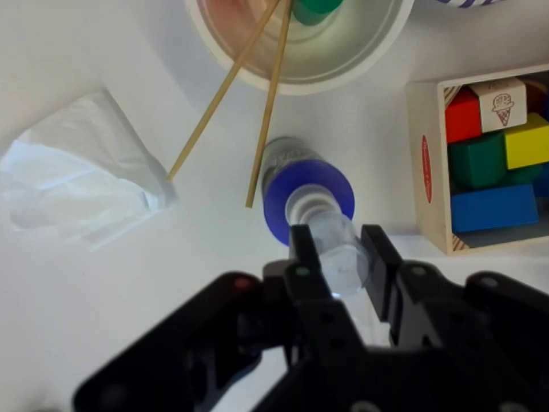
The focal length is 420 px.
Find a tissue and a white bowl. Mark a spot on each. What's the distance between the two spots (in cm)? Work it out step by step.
Tissue: pixel (86, 186), depth ≈ 35.4 cm
White bowl: pixel (335, 49), depth ≈ 32.5 cm
Gap across the image ≈ 23.0 cm
Depth gap = 35.4 - 32.5 = 2.9 cm
Distance = √(gap across the image² + depth gap²) = √(23.0² + 2.9²) = 23.2 cm
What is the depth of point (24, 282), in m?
0.39
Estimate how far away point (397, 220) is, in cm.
37.9
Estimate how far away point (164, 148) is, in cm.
35.9
